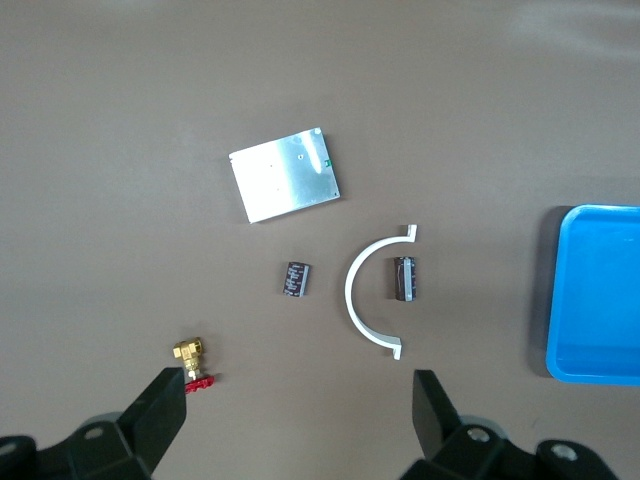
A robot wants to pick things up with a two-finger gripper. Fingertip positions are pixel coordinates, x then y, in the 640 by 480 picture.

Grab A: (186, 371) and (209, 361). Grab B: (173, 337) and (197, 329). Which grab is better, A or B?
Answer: A

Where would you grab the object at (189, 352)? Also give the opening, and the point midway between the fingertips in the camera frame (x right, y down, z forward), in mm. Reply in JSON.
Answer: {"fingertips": [[185, 366], [208, 358]], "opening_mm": 39, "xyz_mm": [-192, 180, 587]}

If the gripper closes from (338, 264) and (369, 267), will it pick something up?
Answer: Yes

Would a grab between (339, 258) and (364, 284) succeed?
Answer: Yes

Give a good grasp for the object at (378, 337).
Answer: [[337, 284], [357, 286]]

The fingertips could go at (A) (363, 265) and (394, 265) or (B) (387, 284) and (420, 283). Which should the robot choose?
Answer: B

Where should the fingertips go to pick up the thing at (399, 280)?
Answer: [[388, 278], [418, 276]]

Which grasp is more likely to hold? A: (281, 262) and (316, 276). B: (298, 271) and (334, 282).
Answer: A

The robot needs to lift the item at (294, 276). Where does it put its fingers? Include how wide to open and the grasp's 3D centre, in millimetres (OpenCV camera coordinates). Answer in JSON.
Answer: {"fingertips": [[280, 274], [313, 280]], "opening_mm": 50, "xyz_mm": [-39, 49, 576]}

